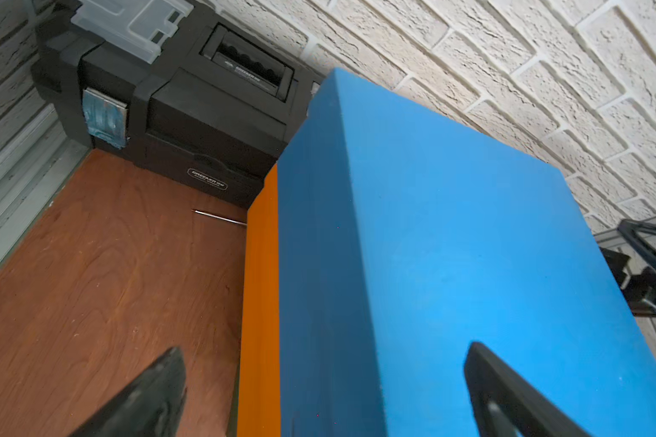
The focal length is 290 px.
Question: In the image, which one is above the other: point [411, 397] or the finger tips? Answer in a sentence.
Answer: In the image, the finger tips are above point [411, 397].

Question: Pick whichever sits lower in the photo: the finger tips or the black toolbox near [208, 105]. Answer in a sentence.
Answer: In the photo, the finger tips appear lower than the black toolbox near [208, 105].

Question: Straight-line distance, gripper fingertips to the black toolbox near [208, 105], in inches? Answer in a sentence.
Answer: The gap between the jaw tips and the black toolbox near [208, 105] is about 13.2 inches.

